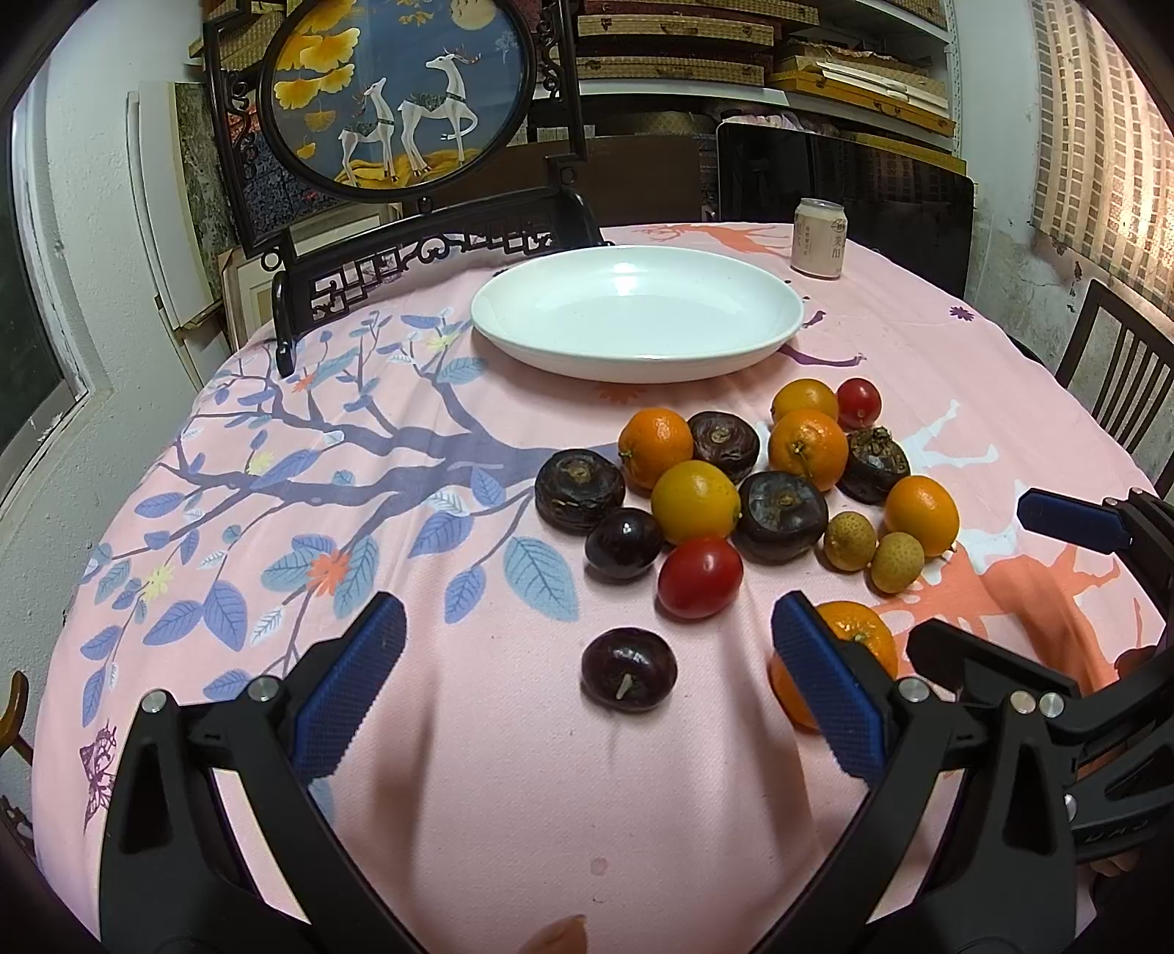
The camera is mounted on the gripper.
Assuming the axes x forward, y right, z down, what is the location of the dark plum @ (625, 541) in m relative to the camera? (0.166, 0.014, 0.028)
